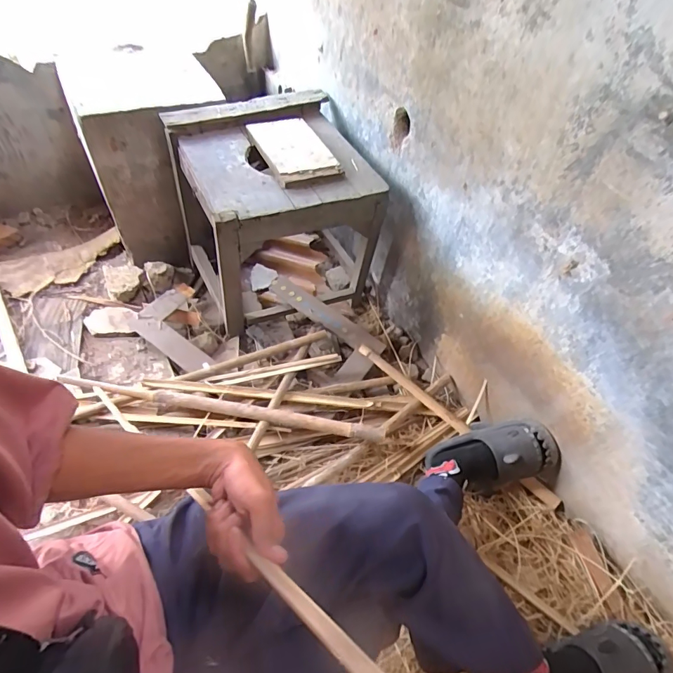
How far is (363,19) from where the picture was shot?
101.5cm

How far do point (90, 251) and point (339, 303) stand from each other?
77.6 centimetres

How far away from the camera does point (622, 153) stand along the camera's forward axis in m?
0.609

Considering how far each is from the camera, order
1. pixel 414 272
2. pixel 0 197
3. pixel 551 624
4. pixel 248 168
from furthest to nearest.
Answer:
pixel 0 197, pixel 414 272, pixel 248 168, pixel 551 624

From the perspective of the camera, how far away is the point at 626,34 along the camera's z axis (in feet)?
1.831

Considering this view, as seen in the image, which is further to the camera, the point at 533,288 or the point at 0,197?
the point at 0,197

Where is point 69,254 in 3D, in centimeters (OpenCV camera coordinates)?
(-81.7, -25.1, 130.6)

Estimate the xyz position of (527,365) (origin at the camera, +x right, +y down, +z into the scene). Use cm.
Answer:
(40.5, 6.2, 90.5)

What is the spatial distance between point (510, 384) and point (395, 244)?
0.480 meters

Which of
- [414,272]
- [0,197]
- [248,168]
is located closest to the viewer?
[248,168]

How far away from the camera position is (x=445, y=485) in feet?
2.690

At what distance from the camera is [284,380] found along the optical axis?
106.8 centimetres

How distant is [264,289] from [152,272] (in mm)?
332

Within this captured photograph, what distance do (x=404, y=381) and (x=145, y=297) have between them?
0.802 metres

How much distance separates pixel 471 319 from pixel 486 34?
0.557 metres

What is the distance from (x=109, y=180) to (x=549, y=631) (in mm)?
1431

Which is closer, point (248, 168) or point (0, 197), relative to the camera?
point (248, 168)

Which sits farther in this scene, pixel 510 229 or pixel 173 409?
pixel 173 409

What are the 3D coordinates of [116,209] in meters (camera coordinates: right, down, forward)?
(-0.628, -0.361, 1.214)

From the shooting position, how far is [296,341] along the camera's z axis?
114.4 cm

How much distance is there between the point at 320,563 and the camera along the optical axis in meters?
0.493

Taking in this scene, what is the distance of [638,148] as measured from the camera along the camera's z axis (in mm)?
588

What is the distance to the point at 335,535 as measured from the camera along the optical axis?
0.506 m
